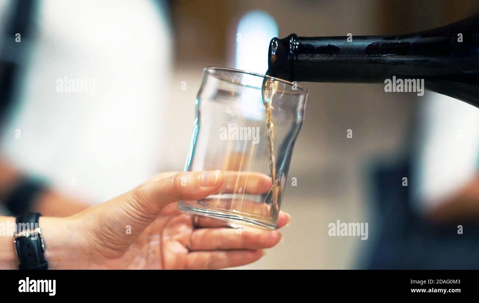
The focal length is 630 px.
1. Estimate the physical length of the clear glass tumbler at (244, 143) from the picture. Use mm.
94 mm, roughly.
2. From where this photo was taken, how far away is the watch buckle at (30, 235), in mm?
Estimated at 470 mm.
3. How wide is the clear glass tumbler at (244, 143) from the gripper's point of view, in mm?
Around 62 mm across.
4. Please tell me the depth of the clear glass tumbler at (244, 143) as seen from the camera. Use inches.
About 15.3 in.
